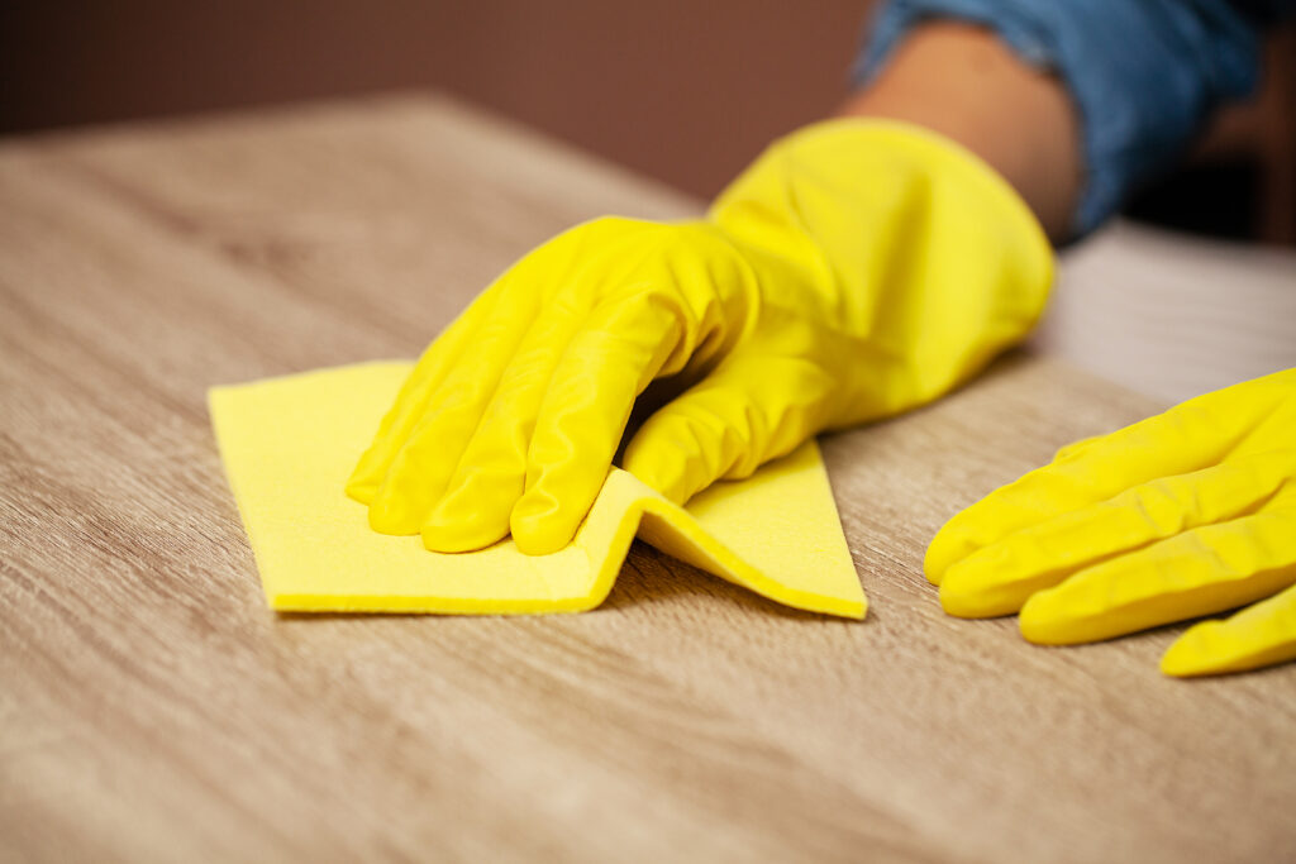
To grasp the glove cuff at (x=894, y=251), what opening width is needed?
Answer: The breadth of the glove cuff at (x=894, y=251) is about 103 mm.
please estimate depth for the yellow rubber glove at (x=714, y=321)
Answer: The picture puts the yellow rubber glove at (x=714, y=321) at a depth of 501 mm.
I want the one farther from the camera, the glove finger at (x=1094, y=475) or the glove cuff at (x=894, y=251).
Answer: For the glove finger at (x=1094, y=475) versus the glove cuff at (x=894, y=251), the deeper object is the glove cuff.
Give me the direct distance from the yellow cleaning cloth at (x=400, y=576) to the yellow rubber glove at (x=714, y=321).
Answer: A string stretched from the yellow cleaning cloth at (x=400, y=576) to the yellow rubber glove at (x=714, y=321) would measure 115 mm.
